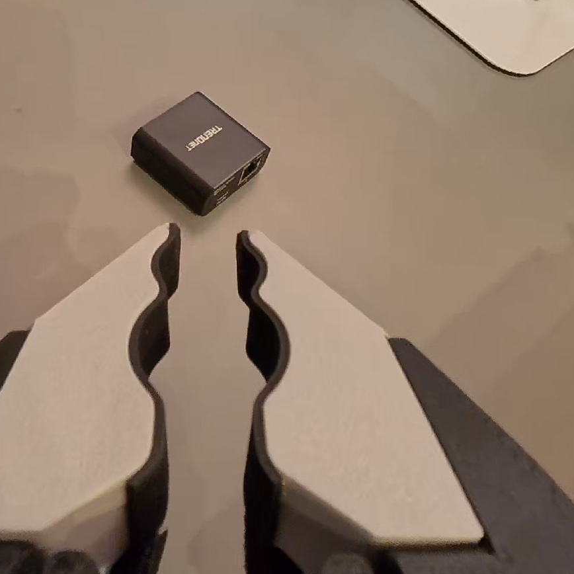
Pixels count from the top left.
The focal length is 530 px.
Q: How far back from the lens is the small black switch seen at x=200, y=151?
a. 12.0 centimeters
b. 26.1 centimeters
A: b.
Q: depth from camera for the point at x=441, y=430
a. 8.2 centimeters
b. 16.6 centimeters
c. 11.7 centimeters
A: a.
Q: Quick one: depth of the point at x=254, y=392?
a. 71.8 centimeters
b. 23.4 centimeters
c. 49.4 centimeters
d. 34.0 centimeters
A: b.
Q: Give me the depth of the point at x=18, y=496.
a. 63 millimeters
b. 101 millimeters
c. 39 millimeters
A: a.
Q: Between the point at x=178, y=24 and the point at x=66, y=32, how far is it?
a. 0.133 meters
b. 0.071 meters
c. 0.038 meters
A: b.
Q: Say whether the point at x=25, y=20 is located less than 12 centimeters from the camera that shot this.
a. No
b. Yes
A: a.
